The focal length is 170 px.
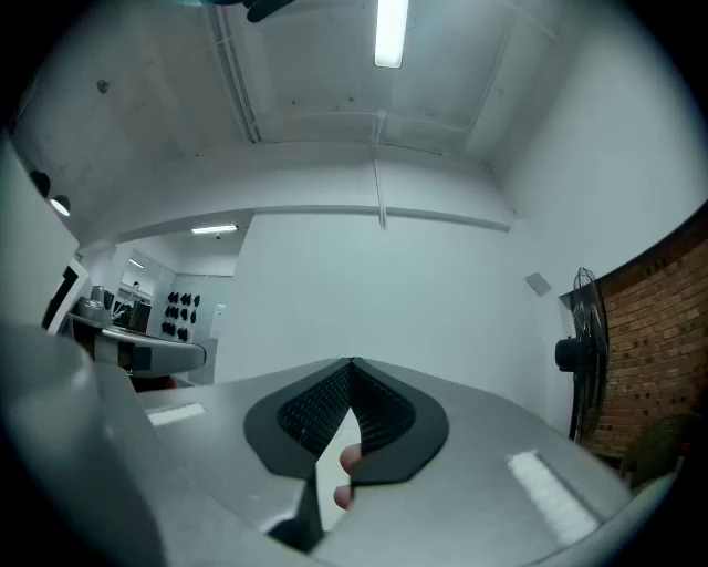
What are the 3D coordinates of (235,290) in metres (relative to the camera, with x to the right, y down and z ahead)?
(-0.763, 0.072, 0.929)

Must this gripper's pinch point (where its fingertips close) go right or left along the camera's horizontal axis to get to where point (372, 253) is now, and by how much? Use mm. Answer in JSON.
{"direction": "right", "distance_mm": 116}

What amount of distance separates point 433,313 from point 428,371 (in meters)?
0.320

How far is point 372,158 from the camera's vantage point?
1371 mm

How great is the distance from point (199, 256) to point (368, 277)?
355.6cm

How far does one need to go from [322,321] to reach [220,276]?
9.580 ft

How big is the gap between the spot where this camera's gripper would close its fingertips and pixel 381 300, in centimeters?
83.8

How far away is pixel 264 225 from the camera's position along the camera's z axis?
1.122 meters

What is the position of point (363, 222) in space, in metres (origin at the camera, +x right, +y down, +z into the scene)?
(0.059, -0.403, 1.136)

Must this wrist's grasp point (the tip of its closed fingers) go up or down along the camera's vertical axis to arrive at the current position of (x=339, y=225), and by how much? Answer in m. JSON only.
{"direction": "up", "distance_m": 0.427}

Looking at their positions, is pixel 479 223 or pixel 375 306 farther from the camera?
pixel 479 223

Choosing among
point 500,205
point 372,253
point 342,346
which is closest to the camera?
point 342,346

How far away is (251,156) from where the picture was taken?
1412mm

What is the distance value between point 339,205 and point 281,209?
441 millimetres

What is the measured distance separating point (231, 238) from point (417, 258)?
3.262 meters

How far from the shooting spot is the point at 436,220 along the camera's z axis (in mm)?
1167

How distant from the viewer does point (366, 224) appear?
44.50 inches

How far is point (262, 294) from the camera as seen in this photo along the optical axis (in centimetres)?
92.7

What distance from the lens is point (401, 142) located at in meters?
1.479

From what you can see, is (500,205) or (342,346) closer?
(342,346)

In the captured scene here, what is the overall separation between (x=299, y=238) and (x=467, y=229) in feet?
4.172

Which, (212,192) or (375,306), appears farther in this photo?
(212,192)

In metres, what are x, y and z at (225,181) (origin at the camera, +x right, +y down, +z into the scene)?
(-1.298, -0.983, 1.275)

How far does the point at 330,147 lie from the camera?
143.5cm

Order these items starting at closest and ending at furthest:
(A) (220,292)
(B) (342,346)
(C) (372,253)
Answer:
1. (B) (342,346)
2. (C) (372,253)
3. (A) (220,292)

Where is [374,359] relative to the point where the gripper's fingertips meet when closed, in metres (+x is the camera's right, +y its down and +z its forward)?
(0.107, 0.358, 0.701)

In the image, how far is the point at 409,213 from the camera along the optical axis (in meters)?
1.153
